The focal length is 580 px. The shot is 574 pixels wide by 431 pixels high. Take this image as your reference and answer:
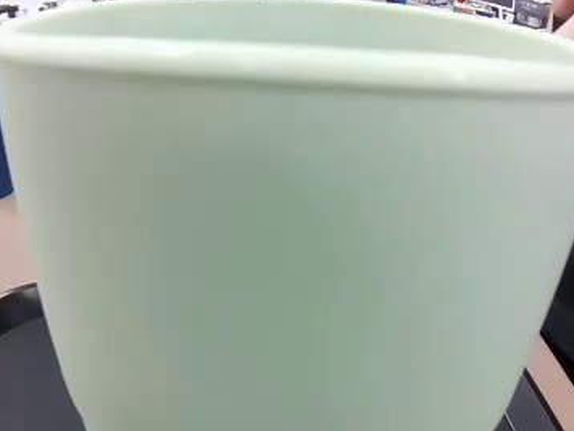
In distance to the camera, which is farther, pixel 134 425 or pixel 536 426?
pixel 536 426

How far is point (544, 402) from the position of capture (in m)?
0.233

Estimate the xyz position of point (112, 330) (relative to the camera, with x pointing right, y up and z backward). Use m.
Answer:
(-0.020, -0.013, -0.062)

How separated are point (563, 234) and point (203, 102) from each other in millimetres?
43

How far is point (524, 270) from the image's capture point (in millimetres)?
60

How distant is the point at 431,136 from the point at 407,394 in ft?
0.101

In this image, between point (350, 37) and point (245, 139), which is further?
point (350, 37)

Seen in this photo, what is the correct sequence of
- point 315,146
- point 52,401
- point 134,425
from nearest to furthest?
point 315,146 → point 134,425 → point 52,401

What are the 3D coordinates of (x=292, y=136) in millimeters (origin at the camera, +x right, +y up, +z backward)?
(0, 6, -47)

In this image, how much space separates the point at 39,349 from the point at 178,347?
0.224m

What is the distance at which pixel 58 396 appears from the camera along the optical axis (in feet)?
0.744

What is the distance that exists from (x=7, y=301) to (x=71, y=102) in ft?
0.822

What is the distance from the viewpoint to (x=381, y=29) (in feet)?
0.364

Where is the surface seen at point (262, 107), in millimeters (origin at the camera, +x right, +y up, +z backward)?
(-2, 9, -46)

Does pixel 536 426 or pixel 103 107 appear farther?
pixel 536 426

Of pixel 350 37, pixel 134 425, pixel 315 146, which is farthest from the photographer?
pixel 350 37

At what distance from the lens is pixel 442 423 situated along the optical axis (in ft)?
0.224

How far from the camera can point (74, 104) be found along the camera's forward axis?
0.050 metres

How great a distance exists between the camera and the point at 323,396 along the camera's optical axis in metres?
0.061

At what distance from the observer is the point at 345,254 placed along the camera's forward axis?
53 mm

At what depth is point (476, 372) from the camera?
0.065m
